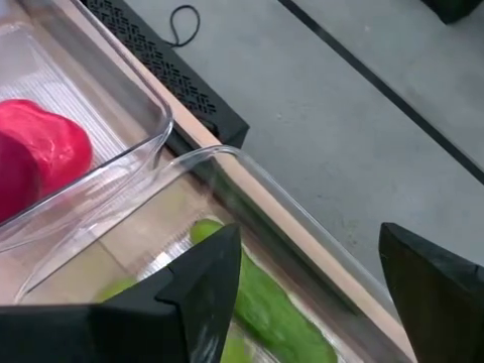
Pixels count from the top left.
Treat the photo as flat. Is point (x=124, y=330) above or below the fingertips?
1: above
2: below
2: below
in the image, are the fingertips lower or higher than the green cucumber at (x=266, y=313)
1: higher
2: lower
1: higher
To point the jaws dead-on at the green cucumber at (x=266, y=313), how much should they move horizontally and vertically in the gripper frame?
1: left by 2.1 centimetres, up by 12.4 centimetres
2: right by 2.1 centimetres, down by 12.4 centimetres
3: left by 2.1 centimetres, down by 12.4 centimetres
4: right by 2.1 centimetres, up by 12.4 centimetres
3: left by 2.1 centimetres, down by 12.4 centimetres
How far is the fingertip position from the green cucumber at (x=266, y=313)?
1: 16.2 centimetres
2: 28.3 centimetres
1: 16.2 centimetres
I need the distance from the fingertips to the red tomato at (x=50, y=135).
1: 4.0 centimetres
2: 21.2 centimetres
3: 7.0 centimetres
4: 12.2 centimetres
2: 21.2 centimetres
